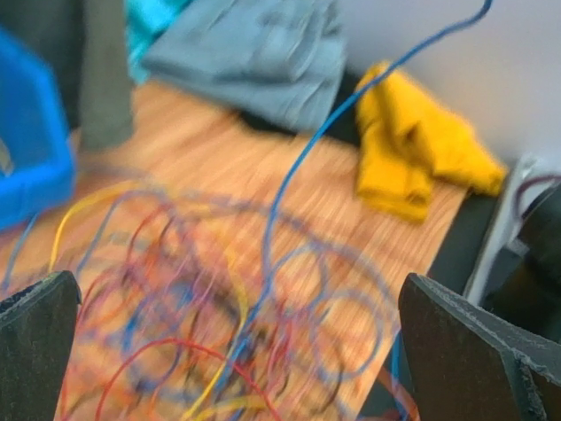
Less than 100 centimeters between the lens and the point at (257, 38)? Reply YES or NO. YES
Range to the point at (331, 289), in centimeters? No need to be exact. approx. 47 centimeters
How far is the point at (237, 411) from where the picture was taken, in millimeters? approx. 359 millimeters
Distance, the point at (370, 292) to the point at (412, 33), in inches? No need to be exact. approx. 15 inches
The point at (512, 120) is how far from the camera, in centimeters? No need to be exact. approx. 73 centimeters
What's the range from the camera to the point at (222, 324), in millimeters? approx. 406 millimeters
